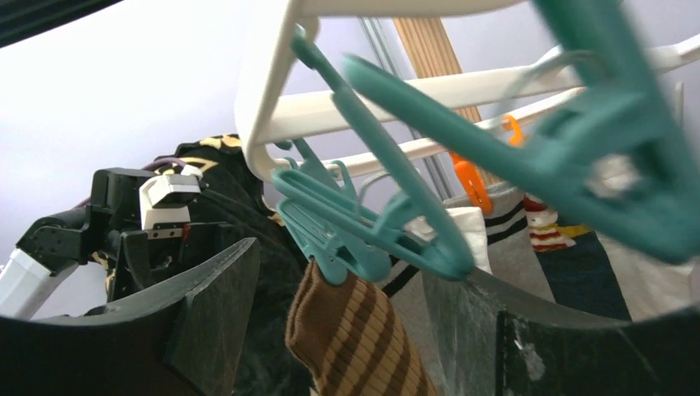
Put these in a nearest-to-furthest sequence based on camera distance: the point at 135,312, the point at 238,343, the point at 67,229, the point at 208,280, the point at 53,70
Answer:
the point at 135,312 → the point at 208,280 → the point at 238,343 → the point at 67,229 → the point at 53,70

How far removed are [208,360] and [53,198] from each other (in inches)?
34.84

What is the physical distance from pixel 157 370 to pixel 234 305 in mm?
47

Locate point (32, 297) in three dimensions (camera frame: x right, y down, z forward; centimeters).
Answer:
(-39.0, 11.8, 43.9)

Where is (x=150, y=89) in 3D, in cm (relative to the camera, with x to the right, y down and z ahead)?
(-41.5, -24.0, 75.3)

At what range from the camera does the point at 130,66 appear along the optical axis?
745mm

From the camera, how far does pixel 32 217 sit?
0.75m

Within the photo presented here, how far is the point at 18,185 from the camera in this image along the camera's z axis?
0.74m

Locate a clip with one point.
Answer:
(354,239)

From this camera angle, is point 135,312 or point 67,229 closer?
point 135,312

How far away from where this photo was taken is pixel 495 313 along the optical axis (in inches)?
3.03

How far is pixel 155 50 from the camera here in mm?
745

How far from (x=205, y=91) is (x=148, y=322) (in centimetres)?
79.0

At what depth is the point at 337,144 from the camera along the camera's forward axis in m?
0.86

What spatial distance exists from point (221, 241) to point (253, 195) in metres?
0.25

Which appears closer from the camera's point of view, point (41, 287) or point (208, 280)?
point (208, 280)

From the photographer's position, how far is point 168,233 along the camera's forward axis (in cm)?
40.3

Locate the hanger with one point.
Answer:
[260,107]

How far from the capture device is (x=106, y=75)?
743mm
